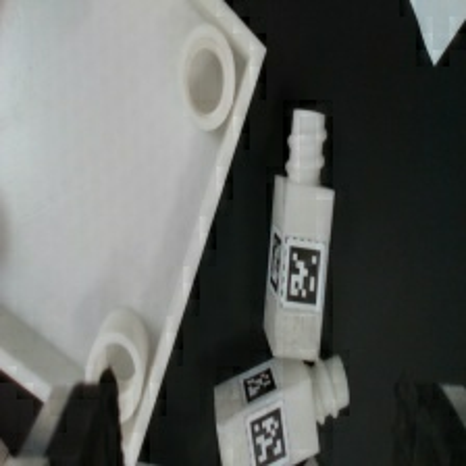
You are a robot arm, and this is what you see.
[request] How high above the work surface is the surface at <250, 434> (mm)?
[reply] Its height is 29 millimetres.
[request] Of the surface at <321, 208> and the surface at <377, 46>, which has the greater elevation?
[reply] The surface at <321, 208> is higher.
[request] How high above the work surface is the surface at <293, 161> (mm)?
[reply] It's 21 millimetres up.
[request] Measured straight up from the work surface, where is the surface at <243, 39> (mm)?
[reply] Its height is 29 millimetres.
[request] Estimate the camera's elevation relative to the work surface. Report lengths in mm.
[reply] It's 219 millimetres up.
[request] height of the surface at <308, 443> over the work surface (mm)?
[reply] It's 30 millimetres up.
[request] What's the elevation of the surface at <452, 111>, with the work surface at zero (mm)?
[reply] Its height is 0 millimetres.
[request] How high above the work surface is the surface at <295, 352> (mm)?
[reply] It's 29 millimetres up.
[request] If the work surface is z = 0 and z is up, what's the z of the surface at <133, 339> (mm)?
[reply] It's 21 millimetres up.
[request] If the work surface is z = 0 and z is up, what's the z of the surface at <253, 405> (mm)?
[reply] Its height is 27 millimetres.
